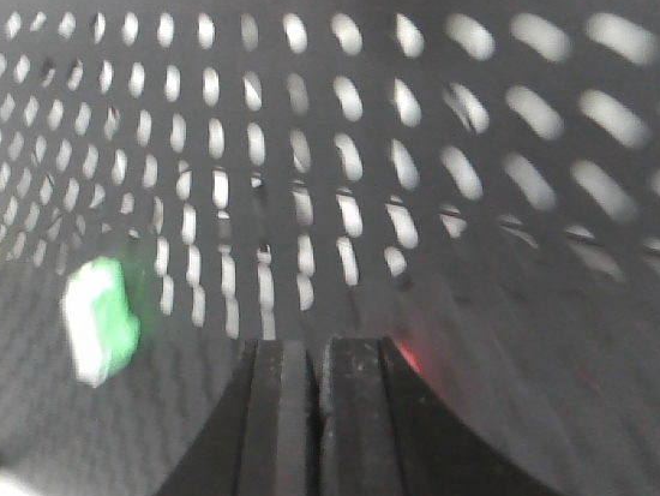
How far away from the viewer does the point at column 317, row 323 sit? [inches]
~7.6 in
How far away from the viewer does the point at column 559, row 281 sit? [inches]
~5.9 in
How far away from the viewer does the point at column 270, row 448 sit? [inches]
~3.1 in
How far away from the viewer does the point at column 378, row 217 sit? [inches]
~6.6 in
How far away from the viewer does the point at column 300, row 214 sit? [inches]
~7.1 in
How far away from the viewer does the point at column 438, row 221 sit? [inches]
~6.3 in
